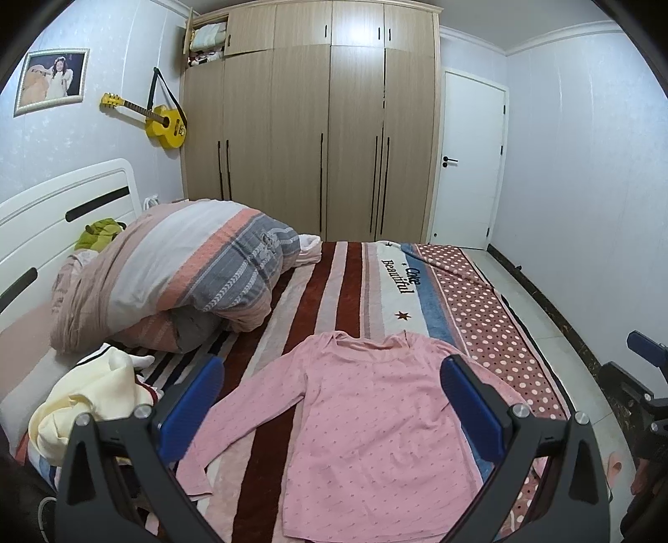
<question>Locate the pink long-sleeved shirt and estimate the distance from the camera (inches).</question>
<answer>(368, 422), 19.0 inches</answer>
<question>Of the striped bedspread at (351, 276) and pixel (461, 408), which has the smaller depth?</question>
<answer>Pixel (461, 408)</answer>
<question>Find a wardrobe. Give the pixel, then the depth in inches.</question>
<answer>(317, 134), 68.3 inches</answer>
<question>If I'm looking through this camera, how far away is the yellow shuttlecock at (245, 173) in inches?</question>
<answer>No yellow shuttlecock in view, so I can't say.</answer>
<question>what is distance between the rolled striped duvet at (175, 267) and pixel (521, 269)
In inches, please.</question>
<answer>106.6 inches</answer>
